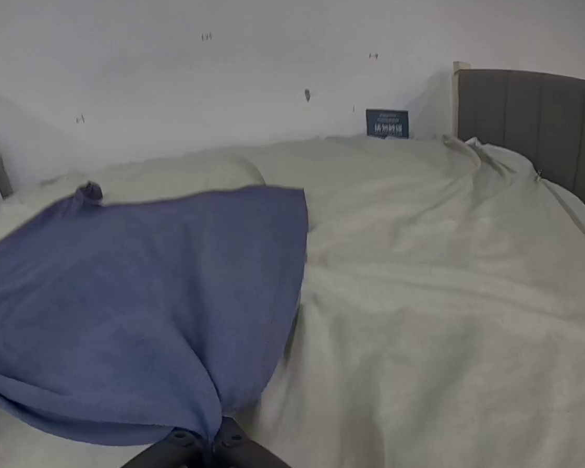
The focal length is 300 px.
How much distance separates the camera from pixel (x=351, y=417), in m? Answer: 0.168 meters
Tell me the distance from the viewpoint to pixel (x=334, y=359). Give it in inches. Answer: 8.3 inches
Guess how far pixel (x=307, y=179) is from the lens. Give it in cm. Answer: 58.4 centimeters
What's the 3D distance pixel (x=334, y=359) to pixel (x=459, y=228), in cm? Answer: 29.4 centimeters
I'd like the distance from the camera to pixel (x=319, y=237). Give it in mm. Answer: 375 millimeters
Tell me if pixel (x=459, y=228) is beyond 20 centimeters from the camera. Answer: Yep
